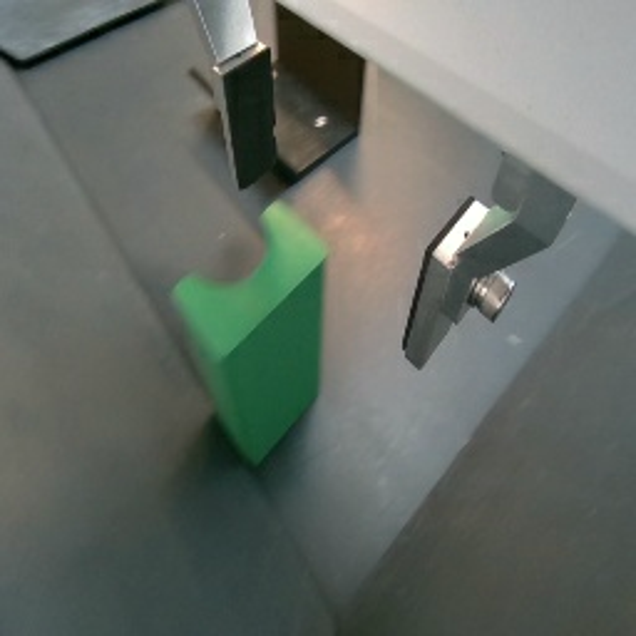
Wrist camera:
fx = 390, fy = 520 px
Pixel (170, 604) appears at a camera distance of 15 cm.
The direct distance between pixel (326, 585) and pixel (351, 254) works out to 17 cm.
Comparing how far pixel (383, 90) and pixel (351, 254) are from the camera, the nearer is pixel (351, 254).
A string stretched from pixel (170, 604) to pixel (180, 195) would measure 25 cm.
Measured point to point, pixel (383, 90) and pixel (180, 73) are 22 cm apart.
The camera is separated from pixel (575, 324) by 25 cm.
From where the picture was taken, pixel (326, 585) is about 20 cm away.
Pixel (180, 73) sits 41 cm from the camera.
